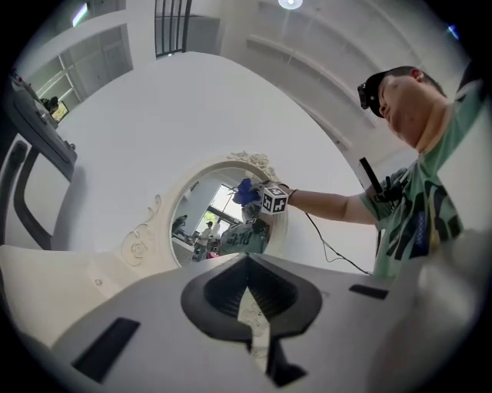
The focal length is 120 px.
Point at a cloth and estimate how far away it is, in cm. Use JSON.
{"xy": [240, 238], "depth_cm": 49.8}
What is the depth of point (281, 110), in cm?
91.7
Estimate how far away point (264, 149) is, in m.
0.655
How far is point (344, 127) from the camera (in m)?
3.135
